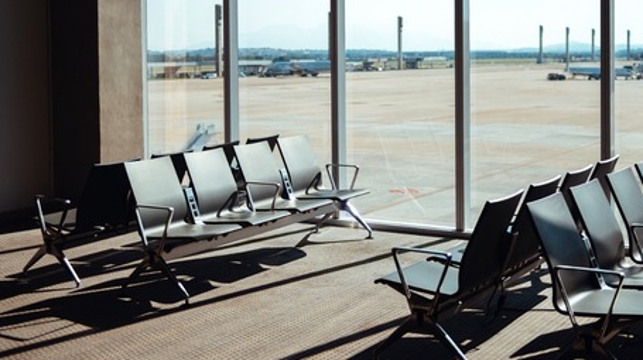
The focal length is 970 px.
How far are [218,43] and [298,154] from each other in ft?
7.54

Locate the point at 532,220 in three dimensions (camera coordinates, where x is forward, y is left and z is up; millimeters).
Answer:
(4490, -982, -192)

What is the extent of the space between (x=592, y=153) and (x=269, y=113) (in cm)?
345

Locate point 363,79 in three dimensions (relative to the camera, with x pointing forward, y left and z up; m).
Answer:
(9.48, -0.42, 0.98)

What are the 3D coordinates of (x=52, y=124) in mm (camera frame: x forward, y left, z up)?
(10453, 2822, 584)

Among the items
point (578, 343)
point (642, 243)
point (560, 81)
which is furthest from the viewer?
point (560, 81)

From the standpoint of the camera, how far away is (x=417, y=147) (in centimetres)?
914

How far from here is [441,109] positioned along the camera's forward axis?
8.97 meters

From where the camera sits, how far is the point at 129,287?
23.2ft

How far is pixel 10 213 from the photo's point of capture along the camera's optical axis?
1013 centimetres

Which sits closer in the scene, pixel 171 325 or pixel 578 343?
pixel 578 343

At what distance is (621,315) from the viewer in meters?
4.30

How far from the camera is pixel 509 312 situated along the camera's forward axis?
6128 mm

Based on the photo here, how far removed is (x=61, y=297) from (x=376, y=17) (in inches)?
164

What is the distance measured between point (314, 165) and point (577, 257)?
4.15 meters

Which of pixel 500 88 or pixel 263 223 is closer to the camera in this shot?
pixel 263 223

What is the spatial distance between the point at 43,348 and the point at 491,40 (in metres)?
4.86

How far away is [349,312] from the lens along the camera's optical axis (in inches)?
245

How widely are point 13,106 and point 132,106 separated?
118 cm

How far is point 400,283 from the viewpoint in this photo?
516cm

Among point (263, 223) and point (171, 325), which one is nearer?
point (171, 325)

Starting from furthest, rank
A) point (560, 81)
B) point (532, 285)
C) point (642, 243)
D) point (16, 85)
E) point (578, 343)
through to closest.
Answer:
point (16, 85) → point (560, 81) → point (532, 285) → point (642, 243) → point (578, 343)

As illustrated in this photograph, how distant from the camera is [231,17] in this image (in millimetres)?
10121
